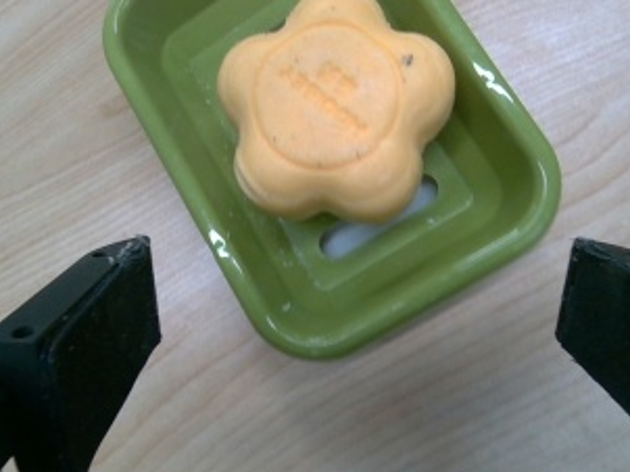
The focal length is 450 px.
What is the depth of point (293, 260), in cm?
14.6
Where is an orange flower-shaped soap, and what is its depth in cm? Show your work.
Location: (336, 86)
Endpoints: (226, 110), (449, 110)
Size in pixels = 449 - 226 = 223 px
Actual size ≈ 5.8 cm
Distance from the camera = focal length × actual size / size in pixels = 450 × 5.8 / 223 = 11.7 cm
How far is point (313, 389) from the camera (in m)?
0.160
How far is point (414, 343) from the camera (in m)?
0.154
